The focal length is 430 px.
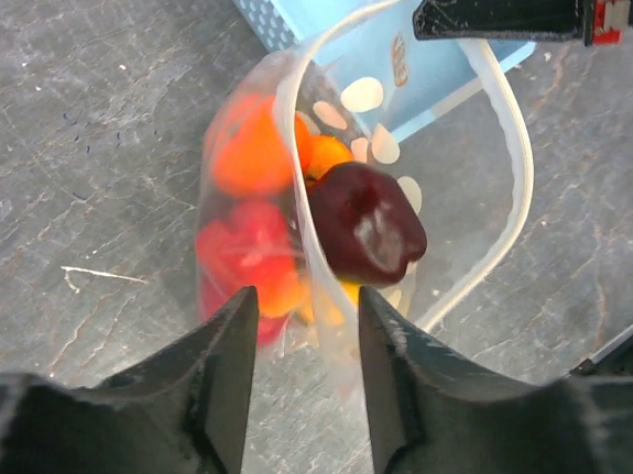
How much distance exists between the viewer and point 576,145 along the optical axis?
1.662ft

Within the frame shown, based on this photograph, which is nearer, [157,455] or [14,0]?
[157,455]

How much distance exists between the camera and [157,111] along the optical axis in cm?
39.0

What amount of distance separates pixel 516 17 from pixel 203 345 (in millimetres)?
177

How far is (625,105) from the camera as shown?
53.6 centimetres

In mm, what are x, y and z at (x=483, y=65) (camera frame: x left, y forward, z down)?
(-81, 209, -84)

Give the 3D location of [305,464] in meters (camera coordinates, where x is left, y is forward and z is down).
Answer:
(0.010, 0.379, 0.203)

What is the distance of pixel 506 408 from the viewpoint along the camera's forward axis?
0.04 m

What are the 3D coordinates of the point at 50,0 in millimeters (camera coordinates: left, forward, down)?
(239, 379, -212)

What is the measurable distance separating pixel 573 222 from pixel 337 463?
367mm

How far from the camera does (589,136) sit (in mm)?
513

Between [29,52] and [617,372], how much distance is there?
26.10 inches

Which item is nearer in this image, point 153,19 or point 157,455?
point 157,455

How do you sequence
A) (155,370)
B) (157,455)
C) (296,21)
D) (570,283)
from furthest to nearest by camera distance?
(570,283) > (296,21) > (155,370) > (157,455)

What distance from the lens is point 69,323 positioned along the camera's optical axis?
348mm

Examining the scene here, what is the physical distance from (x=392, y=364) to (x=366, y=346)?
1.50 inches

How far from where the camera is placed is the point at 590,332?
475 mm

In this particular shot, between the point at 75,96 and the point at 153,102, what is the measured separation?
0.07 metres

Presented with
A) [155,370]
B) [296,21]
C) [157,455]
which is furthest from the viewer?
[296,21]

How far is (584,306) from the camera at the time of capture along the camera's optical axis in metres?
0.48

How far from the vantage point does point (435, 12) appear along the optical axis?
0.650 ft

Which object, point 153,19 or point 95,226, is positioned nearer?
point 95,226

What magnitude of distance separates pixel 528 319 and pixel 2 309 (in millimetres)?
493
